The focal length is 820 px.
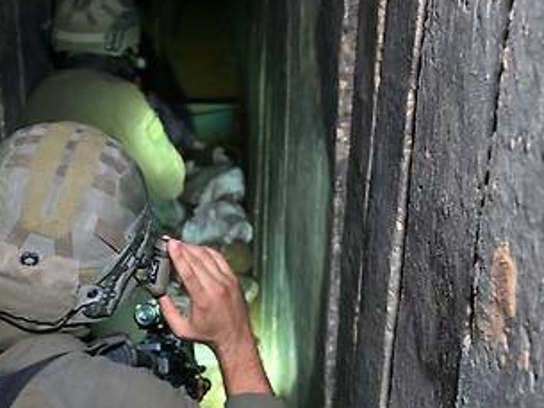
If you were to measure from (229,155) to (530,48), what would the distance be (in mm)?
6577

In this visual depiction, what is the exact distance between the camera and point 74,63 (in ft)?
13.6

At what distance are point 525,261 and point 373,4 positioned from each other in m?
1.00

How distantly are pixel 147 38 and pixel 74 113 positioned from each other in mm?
4278

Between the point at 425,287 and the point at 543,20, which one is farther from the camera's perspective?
the point at 425,287

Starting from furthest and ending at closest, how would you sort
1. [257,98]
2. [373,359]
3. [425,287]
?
[257,98] → [373,359] → [425,287]

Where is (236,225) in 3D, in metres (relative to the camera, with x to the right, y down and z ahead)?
(-0.26, 0.15, 5.84)

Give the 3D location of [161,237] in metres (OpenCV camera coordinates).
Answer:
(-0.28, 0.08, 2.04)

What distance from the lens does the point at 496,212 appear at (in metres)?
1.18

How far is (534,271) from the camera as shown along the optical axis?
105 centimetres

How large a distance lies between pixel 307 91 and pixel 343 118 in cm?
65

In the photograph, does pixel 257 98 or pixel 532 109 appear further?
pixel 257 98

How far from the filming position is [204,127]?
26.3ft

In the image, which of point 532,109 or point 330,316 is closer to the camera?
point 532,109

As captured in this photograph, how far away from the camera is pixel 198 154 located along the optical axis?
23.8 ft

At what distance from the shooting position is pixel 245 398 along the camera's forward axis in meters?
1.98

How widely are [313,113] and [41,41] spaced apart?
228cm

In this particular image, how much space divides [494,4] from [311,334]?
1.71 metres

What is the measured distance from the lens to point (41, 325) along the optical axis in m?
1.75

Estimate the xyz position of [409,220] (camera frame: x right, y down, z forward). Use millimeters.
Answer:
(267, 33, 1642)

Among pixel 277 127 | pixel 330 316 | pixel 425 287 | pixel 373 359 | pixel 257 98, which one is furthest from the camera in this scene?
pixel 257 98

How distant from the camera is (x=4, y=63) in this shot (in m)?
3.73

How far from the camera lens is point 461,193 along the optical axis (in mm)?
1350
